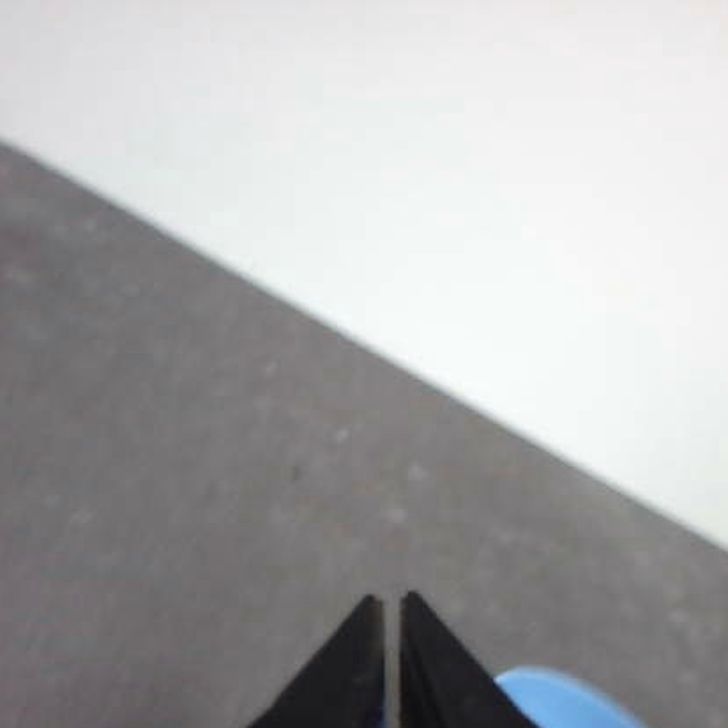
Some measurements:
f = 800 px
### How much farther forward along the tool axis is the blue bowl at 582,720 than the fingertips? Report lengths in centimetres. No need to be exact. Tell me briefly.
Approximately 20 cm.

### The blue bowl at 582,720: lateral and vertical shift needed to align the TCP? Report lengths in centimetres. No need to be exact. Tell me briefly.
9 cm right and 19 cm down.

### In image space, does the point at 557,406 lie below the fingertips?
No.

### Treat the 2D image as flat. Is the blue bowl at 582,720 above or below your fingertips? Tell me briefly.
The blue bowl at 582,720 appears below the fingertips in the 2D image.

